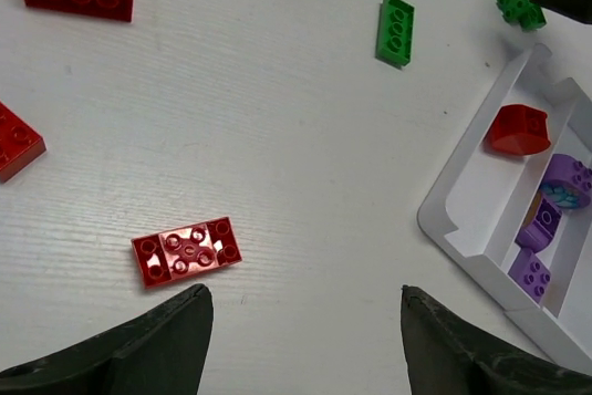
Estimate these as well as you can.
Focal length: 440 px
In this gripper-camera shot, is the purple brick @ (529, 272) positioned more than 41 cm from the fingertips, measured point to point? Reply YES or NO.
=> NO
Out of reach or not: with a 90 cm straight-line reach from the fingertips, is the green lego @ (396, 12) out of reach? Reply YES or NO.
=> NO
